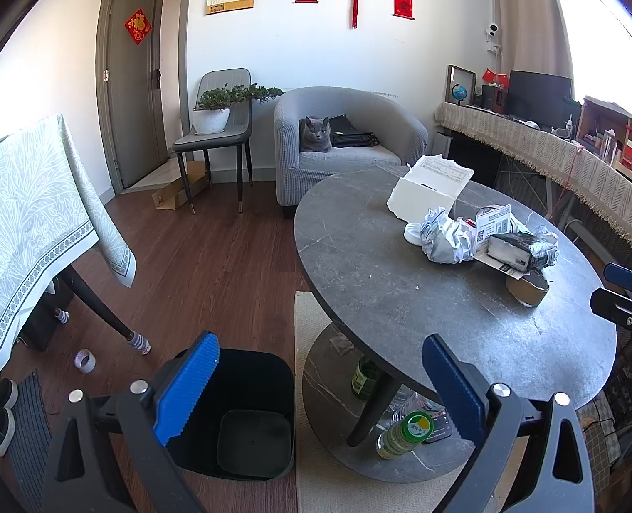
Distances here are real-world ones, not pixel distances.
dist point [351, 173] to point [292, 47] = 141.0 cm
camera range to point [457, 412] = 6.7 cm
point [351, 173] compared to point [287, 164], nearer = point [351, 173]
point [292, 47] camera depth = 118.5 cm
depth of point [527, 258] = 16.5 cm
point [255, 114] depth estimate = 142.3 cm
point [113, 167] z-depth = 157.1 cm
